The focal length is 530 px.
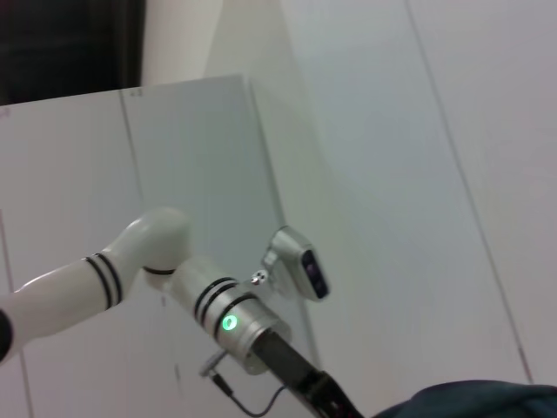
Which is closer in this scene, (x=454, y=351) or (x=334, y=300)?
(x=454, y=351)

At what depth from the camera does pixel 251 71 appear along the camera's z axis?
159.8 centimetres

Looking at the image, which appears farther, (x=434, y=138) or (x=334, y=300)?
(x=334, y=300)

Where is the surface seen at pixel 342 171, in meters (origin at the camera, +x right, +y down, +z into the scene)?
(0.119, -0.082, 1.081)

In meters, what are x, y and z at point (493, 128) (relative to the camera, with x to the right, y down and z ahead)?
(0.253, -0.100, 0.645)

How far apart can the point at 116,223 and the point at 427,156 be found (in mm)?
1019

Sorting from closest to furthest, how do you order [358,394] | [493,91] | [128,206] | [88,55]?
[493,91] < [358,394] < [128,206] < [88,55]

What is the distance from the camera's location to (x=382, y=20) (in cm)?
83.0

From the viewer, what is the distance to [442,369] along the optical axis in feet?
2.797

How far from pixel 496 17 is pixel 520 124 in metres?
0.124

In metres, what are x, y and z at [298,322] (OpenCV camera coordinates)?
(0.040, 0.328, 1.547)

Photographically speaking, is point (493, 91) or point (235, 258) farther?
point (235, 258)

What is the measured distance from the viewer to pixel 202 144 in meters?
1.639

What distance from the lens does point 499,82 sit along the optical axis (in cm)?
61.9

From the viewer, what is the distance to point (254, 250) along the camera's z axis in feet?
5.150

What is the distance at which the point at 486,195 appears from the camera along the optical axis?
67.8 cm

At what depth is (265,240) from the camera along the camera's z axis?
62.32 inches

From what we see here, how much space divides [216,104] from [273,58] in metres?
0.373

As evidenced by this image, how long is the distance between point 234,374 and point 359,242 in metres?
0.644

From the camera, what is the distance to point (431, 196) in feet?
2.604

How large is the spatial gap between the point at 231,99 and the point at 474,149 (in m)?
1.143

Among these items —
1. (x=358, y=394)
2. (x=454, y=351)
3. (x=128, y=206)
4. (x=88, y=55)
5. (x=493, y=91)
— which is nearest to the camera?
(x=493, y=91)

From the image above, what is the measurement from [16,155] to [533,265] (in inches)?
55.43
